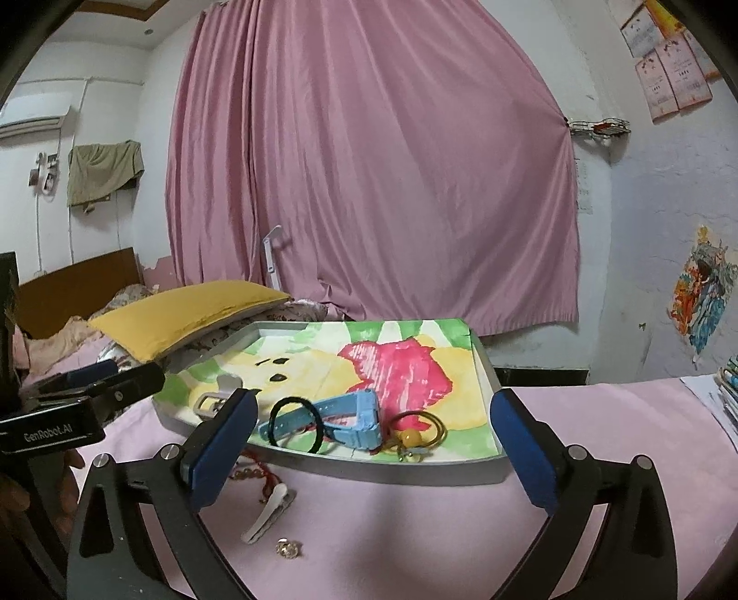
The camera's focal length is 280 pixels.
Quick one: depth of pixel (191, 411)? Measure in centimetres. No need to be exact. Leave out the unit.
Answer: 26
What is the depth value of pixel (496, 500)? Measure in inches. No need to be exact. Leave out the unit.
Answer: 6
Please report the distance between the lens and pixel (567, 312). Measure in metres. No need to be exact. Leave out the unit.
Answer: 1.12
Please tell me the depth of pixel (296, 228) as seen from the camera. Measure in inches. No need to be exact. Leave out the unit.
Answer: 56
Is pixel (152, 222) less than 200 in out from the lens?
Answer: Yes.
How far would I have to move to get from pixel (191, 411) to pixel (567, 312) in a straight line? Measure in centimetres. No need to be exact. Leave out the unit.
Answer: 144
